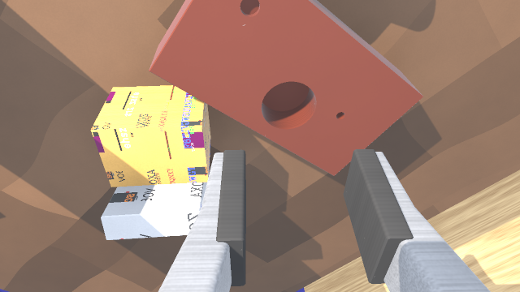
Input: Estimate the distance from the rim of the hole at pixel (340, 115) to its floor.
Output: about 0.2 in
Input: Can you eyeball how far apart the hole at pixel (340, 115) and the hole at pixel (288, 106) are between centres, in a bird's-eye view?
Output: about 1.2 in
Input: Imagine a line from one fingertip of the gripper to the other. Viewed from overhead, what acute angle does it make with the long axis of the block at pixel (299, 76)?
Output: about 36 degrees
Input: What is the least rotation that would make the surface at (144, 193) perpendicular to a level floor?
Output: about 13 degrees
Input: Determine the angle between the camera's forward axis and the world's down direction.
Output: about 38 degrees
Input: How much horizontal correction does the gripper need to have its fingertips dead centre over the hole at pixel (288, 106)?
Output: about 0.6 in
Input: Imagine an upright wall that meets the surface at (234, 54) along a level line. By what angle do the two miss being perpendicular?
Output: about 0 degrees
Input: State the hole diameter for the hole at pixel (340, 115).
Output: about 0.2 in
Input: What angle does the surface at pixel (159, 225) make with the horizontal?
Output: about 13 degrees
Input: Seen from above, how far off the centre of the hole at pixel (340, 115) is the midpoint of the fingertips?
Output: about 1.7 in
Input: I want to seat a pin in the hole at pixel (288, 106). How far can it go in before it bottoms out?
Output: about 0.7 in
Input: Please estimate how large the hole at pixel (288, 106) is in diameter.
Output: about 1.2 in
